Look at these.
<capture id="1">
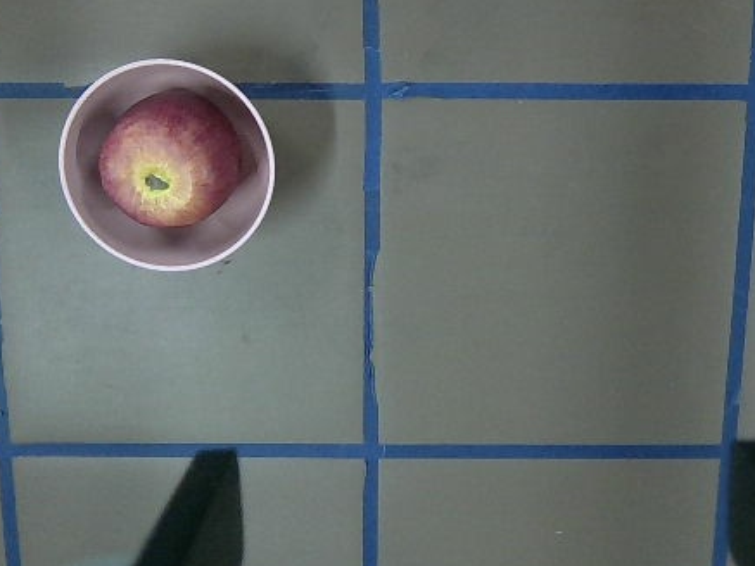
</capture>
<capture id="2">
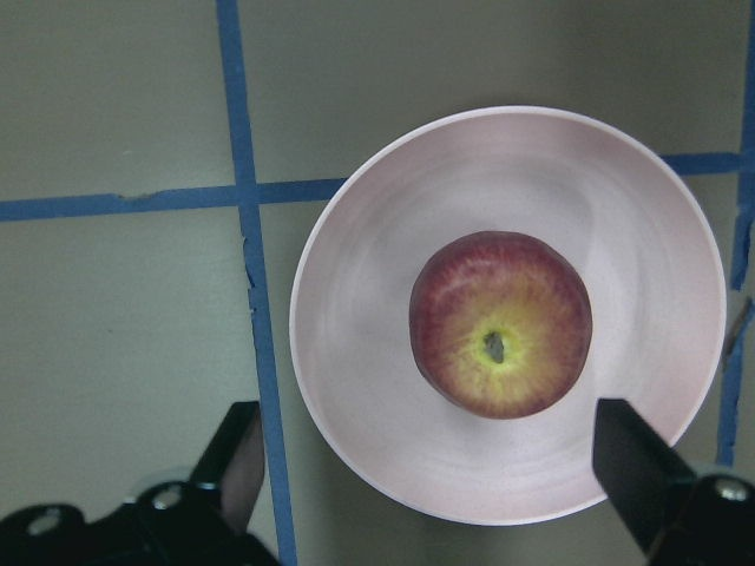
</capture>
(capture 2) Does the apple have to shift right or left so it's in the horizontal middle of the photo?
left
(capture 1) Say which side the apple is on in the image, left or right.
left
